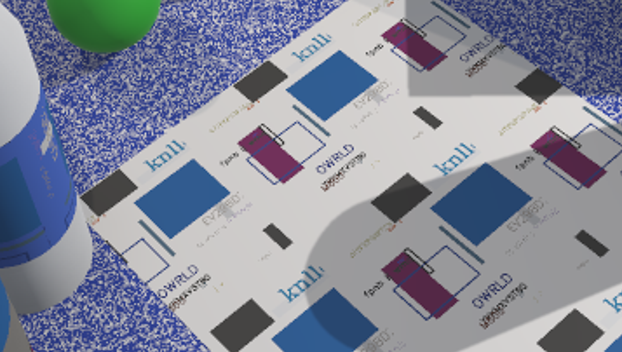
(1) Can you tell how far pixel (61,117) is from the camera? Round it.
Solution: Depth: 59 centimeters.
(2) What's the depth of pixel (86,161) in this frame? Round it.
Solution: Its depth is about 57 centimeters.
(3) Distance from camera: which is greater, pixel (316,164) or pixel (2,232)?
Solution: Pixel (316,164) sits farther back.
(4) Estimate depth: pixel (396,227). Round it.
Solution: Looks like 55 centimeters.
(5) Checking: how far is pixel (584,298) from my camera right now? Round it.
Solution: Its depth is about 53 centimeters.
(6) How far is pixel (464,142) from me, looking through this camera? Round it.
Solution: Somewhere near 57 centimeters.
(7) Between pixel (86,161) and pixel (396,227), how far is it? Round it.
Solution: Looks like 15 centimeters.
